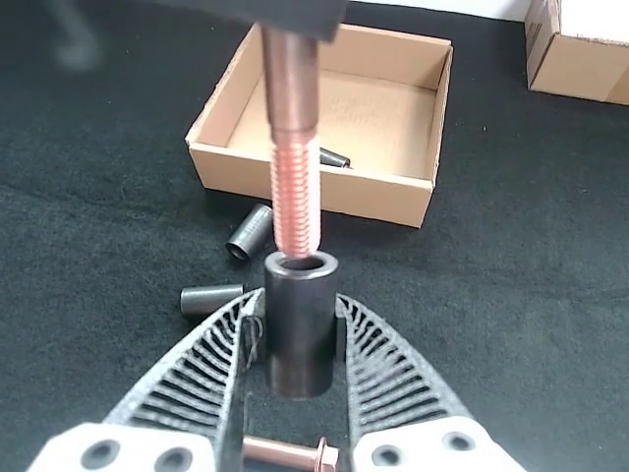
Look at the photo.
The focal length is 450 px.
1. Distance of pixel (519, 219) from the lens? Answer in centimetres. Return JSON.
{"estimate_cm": 30.8}
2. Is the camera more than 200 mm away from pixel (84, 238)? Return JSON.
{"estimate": true}
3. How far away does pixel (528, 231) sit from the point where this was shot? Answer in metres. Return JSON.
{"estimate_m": 0.302}
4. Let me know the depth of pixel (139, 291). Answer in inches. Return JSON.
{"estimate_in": 11.0}
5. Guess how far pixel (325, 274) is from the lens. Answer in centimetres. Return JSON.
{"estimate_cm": 11.4}
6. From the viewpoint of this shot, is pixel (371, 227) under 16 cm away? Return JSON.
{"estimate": false}
